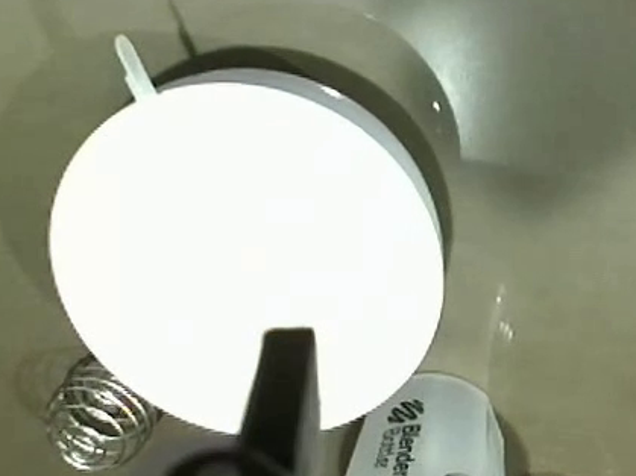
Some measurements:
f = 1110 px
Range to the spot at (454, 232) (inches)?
Approximately 20.3 in
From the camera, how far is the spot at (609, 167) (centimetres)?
Approximately 48.9 cm
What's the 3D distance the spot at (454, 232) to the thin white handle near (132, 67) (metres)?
Approximately 0.174 m
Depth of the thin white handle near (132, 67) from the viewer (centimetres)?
Approximately 41.9 cm
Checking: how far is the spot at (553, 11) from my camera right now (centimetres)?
Approximately 46.5 cm
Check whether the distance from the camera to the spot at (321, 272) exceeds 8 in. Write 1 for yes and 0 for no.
1
